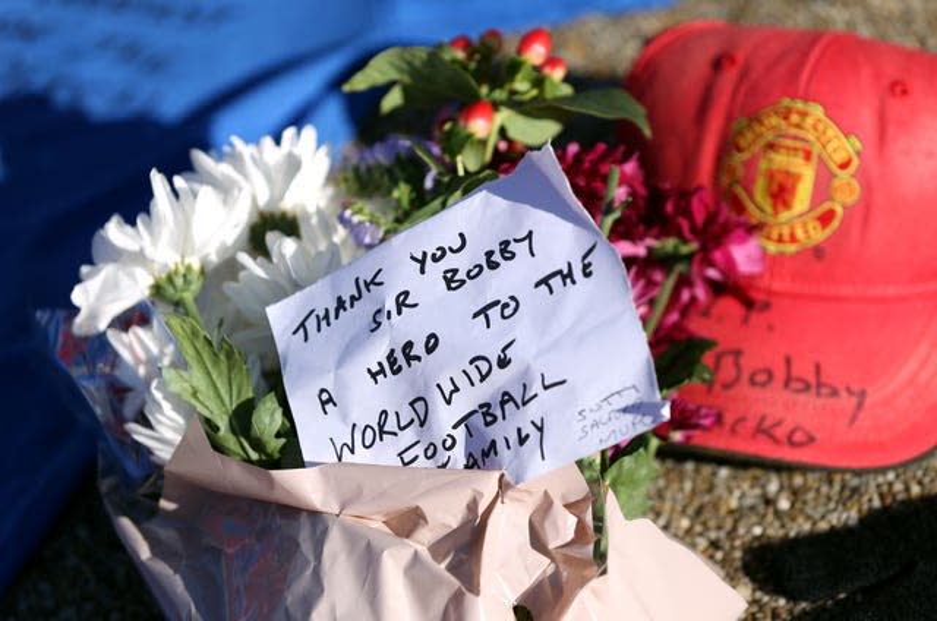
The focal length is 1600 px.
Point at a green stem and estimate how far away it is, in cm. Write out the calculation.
Pixel: (663, 299)
Endpoints: (647, 337), (681, 262)
Apparent size = √((681 − 647)² + (337 − 262)²) = 82 px
Physical size ≈ 3.2 cm
Distance = focal length × physical size ÷ apparent size = 1600 × 3.2 ÷ 82 = 62.4 cm
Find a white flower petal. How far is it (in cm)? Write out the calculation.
Pixel: (107, 295)
Endpoints: (72, 324), (141, 268)
Apparent size = √((141 − 72)² + (324 − 268)²) = 89 px
Physical size ≈ 3.1 cm
Distance = focal length × physical size ÷ apparent size = 1600 × 3.1 ÷ 89 = 55.7 cm
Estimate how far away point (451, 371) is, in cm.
50.7
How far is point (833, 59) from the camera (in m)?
0.654
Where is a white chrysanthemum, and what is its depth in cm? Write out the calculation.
Pixel: (157, 249)
Endpoints: (72, 327), (242, 194)
Apparent size = √((242 − 72)² + (327 − 194)²) = 216 px
Physical size ≈ 7.5 cm
Distance = focal length × physical size ÷ apparent size = 1600 × 7.5 ÷ 216 = 55.6 cm
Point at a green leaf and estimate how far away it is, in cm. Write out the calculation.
Pixel: (226, 396)
Endpoints: (167, 317), (275, 463)
Apparent size = √((275 − 167)² + (463 − 317)²) = 182 px
Physical size ≈ 6.0 cm
Distance = focal length × physical size ÷ apparent size = 1600 × 6.0 ÷ 182 = 52.7 cm
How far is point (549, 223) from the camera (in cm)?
49.6
